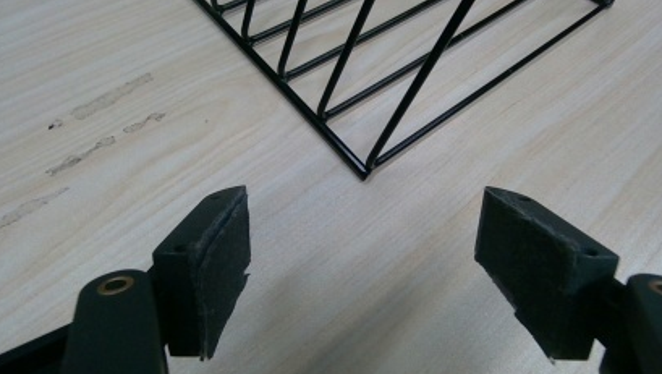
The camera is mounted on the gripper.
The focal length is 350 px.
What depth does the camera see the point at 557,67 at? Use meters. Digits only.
0.183
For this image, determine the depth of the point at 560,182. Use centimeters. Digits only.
15.0
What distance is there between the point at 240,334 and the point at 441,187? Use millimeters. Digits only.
97
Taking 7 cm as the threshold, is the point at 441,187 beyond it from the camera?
Yes.
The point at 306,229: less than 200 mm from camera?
Yes.
